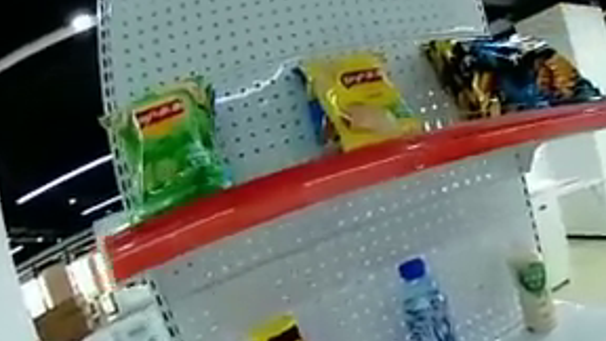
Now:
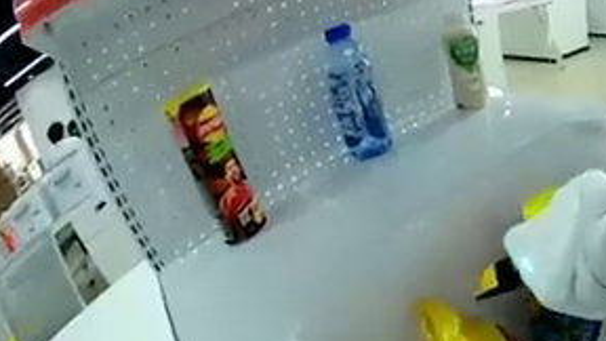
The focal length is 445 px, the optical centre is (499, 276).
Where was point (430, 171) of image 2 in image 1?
out of view
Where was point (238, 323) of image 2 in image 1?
out of view
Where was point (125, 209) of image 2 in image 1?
out of view
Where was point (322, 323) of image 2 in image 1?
out of view
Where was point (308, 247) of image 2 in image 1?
out of view
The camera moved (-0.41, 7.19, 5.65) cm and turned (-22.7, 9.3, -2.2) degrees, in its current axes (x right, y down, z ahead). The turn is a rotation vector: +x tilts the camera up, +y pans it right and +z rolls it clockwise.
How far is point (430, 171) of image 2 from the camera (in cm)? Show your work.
In image 1: out of view, so can't triangulate
Depth by eye ≈ 57.7 cm
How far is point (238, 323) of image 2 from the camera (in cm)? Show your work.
In image 1: out of view, so can't triangulate
Depth by eye ≈ 39.2 cm
